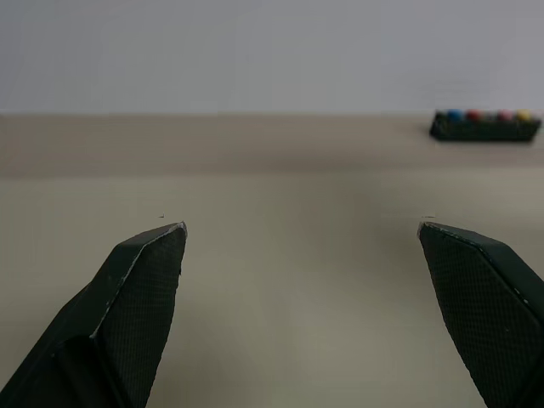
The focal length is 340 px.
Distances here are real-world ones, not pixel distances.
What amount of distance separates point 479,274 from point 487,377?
2.2 cm

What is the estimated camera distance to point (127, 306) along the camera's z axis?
0.213ft

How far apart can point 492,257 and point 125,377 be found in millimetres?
78

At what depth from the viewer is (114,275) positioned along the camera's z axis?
66 millimetres

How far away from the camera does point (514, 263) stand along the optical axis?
69mm

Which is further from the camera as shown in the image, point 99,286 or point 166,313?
point 166,313

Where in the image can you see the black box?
(484,125)

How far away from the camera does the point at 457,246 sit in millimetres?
81

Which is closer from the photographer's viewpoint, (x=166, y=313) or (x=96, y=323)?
(x=96, y=323)

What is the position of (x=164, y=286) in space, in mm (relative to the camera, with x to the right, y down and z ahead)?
(-26, 20, 84)

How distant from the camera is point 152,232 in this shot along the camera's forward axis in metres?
0.087

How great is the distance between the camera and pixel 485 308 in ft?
0.232

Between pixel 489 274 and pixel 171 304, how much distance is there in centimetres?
7.5

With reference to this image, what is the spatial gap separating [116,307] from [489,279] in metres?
0.074

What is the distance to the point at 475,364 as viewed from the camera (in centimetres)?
7.5

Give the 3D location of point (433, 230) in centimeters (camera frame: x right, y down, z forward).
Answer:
(4.5, 0.7, 9.3)

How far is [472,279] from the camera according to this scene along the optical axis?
76mm
